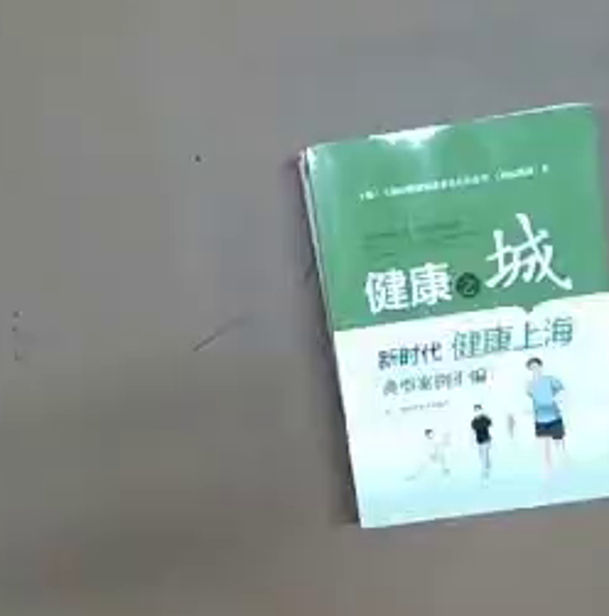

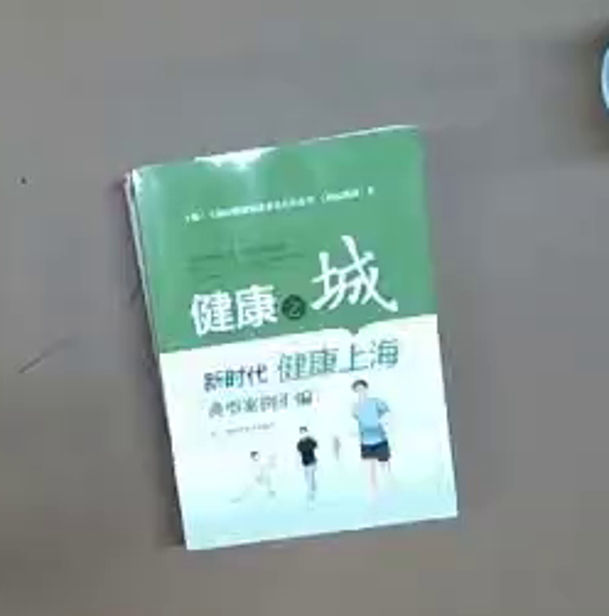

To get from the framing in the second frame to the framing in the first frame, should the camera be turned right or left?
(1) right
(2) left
2
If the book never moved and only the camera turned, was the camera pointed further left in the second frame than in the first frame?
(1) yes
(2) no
2
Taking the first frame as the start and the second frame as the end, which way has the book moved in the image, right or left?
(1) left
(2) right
1
